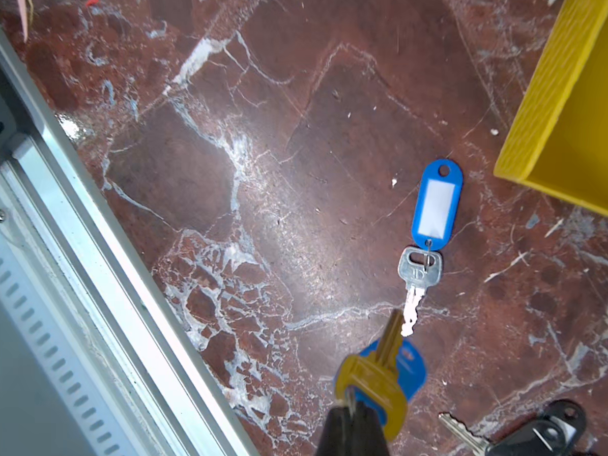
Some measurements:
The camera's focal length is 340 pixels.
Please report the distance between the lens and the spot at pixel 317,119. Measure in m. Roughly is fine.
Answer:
Approximately 0.20 m.
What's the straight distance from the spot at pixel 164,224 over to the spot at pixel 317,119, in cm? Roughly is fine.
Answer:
I'd say 13 cm.
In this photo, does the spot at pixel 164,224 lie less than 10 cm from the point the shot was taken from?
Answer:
nope
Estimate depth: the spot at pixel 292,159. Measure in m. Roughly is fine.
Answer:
Somewhere near 0.21 m.
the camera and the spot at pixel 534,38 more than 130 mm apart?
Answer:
yep
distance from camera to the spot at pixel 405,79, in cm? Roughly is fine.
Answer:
Roughly 18 cm.
